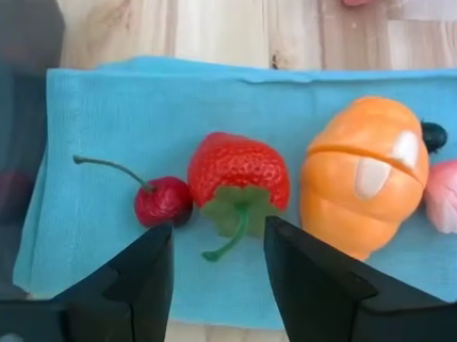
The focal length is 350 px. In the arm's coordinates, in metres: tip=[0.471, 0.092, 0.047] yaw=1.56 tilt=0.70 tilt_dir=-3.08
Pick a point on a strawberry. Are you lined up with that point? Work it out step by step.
Strawberry: at (238, 172)
Going straight down, the gripper lands at: (216, 246)
Offset right in the picture ~ 0.008 m
Offset up in the picture ~ 0.021 m
Picture right, in the arm's axes = (cos(yaw), sin(yaw)) = (cos(1.56), sin(1.56)) = (0.011, 1.000)
Picture up, in the arm's axes = (-sin(yaw), cos(yaw)) = (-1.000, 0.011)
Move = offset right * picture right + offset up * picture up = 0.008 * (0.011, 1.000) + 0.021 * (-1.000, 0.011) = (-0.021, 0.008) m
Goal = tip + move = (0.471, 0.092) + (-0.021, 0.008) = (0.450, 0.100) m
Distance to move = sqrt((-0.021)**2 + 0.008**2) = 0.022 m
Lined up (within 0.02 m)? 0.022 >= 0.02, so no
